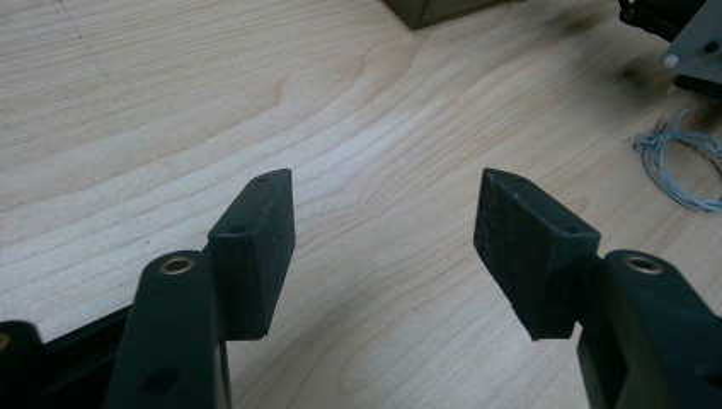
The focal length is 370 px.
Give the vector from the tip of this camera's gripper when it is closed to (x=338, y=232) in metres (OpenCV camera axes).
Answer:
(-0.014, 0.016, 0.042)

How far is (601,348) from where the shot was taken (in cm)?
6.8

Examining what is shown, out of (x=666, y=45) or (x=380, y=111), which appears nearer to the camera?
(x=380, y=111)

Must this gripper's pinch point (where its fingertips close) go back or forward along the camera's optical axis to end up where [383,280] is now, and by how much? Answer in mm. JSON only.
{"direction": "forward", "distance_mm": 36}

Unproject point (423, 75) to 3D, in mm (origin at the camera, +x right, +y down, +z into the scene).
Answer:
(35, -72, 207)

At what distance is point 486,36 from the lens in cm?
23.9

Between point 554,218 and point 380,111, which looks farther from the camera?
point 380,111

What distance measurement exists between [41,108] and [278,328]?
0.426 feet

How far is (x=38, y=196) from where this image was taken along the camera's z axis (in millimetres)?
130

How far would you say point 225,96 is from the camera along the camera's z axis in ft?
0.558

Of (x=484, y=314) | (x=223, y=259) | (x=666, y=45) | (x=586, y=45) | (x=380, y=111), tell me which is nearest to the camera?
(x=223, y=259)

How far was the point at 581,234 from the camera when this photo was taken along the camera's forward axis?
0.072 metres

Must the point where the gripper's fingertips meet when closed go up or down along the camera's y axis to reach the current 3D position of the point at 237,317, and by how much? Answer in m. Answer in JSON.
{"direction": "down", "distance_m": 0.029}

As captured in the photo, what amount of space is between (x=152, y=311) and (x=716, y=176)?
299 millimetres

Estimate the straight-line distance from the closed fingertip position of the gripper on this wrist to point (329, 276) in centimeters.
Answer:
4.8

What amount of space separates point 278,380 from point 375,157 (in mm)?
101

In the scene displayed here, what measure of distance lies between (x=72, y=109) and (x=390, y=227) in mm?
139

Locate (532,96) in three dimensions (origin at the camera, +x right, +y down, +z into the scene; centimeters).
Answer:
(10.2, -6.5, 22.0)

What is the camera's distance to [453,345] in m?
0.138

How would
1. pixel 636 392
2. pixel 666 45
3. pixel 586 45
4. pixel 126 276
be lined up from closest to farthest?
pixel 636 392 < pixel 126 276 < pixel 586 45 < pixel 666 45

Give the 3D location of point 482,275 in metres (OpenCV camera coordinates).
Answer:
(0.051, 0.029, 0.155)

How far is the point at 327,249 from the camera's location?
0.145 metres

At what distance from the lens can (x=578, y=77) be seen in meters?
0.240

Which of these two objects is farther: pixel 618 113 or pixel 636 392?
pixel 618 113

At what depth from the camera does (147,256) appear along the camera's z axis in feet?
0.423

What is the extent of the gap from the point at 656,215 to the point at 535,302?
0.547 feet

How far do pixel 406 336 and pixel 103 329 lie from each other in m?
0.097
